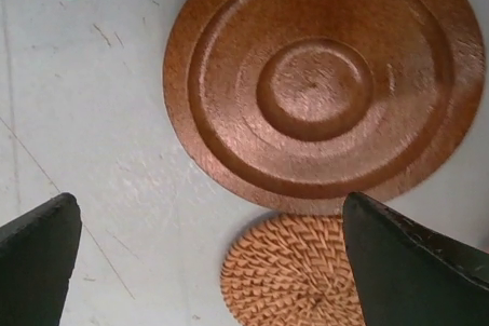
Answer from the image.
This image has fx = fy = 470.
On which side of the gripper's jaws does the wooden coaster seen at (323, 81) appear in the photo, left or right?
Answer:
Right.
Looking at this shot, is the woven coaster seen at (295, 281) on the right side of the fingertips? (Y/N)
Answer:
Y.
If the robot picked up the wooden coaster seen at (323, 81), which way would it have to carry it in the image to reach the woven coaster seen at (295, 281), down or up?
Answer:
Down.
